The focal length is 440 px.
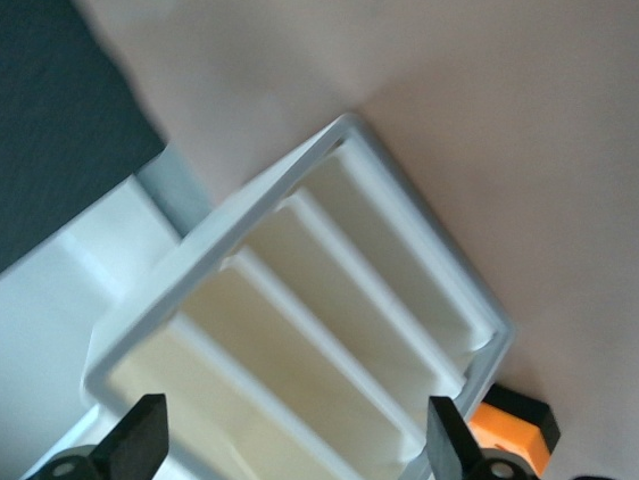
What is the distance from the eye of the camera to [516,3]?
9.45 inches

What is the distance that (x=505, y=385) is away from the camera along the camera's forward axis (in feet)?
1.813

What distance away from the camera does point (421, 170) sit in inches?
15.17

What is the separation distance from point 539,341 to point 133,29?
1.983ft

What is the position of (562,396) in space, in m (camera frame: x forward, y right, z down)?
(0.480, 0.271, 0.175)

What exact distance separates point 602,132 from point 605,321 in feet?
0.592

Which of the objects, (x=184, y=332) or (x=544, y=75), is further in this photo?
(x=184, y=332)

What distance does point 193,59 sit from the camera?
51.9 cm

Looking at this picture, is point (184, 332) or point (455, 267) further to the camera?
point (455, 267)

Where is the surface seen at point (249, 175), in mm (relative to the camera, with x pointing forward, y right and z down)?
(636, -100, -92)

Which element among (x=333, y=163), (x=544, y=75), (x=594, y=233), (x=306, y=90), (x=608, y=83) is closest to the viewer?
(x=608, y=83)

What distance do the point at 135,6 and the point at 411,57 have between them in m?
0.378

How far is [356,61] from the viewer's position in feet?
1.148

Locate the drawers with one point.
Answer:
[293, 431]

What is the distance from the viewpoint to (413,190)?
15.97 inches

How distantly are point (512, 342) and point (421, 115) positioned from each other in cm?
25.7

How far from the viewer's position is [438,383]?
0.431m

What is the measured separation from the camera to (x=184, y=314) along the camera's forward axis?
0.313m
